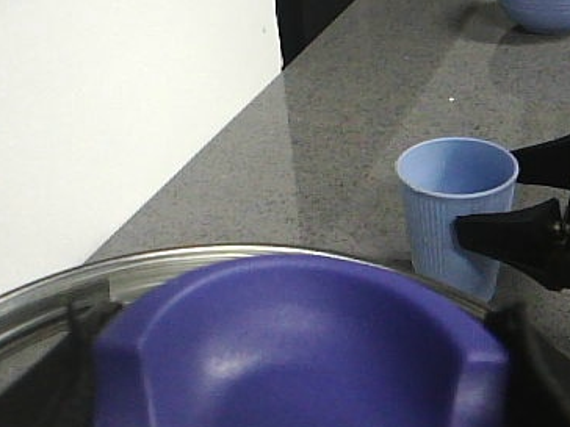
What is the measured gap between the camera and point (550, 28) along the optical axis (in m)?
0.884

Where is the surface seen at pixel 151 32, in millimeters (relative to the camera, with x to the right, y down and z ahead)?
(-117, -158, 664)

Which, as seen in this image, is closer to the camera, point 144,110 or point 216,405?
point 216,405

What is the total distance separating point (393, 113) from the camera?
0.789 meters

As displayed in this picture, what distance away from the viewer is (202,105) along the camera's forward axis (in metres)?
0.763

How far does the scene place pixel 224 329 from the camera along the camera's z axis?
10.4 centimetres

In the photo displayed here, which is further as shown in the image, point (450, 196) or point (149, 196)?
point (149, 196)

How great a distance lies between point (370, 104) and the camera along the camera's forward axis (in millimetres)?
809

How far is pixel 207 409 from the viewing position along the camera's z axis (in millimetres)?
97

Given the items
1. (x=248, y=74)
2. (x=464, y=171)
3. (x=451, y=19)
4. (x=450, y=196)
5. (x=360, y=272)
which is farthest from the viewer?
(x=451, y=19)

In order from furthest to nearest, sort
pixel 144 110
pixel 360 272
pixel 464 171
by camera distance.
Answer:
pixel 144 110 → pixel 464 171 → pixel 360 272

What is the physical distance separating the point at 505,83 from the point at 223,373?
0.772 metres

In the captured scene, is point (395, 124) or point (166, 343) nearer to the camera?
point (166, 343)

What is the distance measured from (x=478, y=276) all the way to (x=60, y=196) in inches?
12.67

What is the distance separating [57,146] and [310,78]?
1.188 feet

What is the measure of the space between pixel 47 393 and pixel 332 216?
57.9 cm

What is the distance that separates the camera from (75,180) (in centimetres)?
61.8

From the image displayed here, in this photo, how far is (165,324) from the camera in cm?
10.0

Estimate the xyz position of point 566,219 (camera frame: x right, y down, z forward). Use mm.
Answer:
(163, 4, 445)

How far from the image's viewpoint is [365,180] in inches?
27.43

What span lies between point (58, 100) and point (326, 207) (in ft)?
0.784

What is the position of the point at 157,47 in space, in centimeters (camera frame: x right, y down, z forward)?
(-11.4, -14.8, 67.8)

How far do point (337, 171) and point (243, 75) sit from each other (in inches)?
7.16
